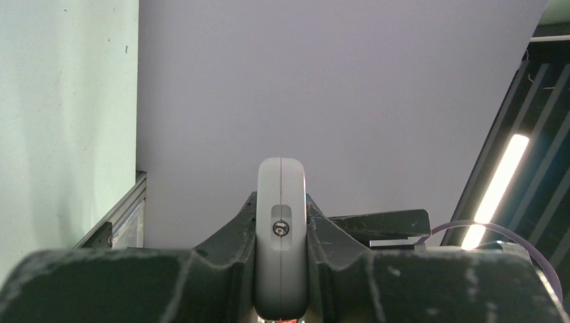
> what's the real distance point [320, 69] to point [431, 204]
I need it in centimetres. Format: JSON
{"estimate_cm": 53.1}
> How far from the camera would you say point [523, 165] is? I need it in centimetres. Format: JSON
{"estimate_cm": 185.3}
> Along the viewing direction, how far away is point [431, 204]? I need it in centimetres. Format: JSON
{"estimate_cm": 87.7}
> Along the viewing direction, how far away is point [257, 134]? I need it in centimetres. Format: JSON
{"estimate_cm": 76.1}
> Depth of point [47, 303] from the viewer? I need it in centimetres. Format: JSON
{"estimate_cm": 3.1}
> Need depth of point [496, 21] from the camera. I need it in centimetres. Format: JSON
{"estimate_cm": 70.4}
